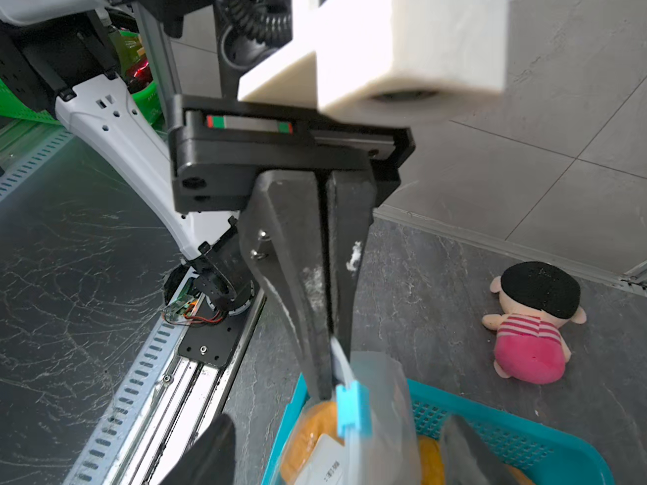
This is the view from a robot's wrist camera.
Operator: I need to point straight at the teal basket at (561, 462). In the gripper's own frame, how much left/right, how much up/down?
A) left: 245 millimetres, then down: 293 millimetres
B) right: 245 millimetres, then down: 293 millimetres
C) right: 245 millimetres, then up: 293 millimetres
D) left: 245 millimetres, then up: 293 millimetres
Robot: B) right: 245 millimetres, then down: 293 millimetres
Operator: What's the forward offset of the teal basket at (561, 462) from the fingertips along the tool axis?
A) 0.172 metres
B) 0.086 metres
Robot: A) 0.172 metres
